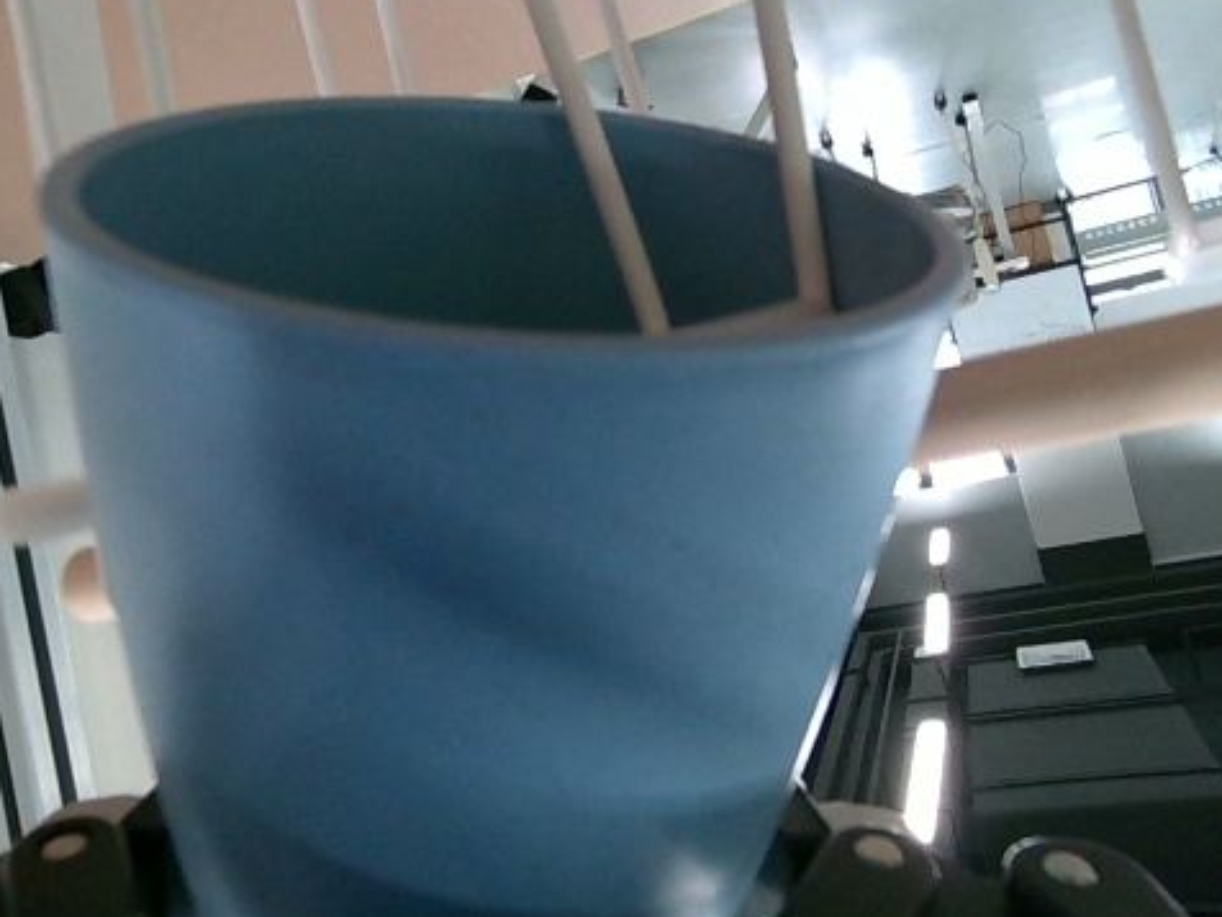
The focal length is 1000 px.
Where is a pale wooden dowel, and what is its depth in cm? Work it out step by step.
Pixel: (1118, 376)
Edge pixels: (1135, 324), (1157, 427)
Apparent size = sqrt((1157 - 1135)^2 + (427 - 324)^2) = 105 px
True size: about 1.3 cm
Distance from the camera = focal length * true size / apparent size = 1000 * 1.3 / 105 = 12.4 cm
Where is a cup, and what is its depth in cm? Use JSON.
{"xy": [501, 566], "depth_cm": 7.3}
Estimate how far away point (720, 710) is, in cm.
8.6
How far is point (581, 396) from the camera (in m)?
0.07
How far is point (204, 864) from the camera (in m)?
0.10
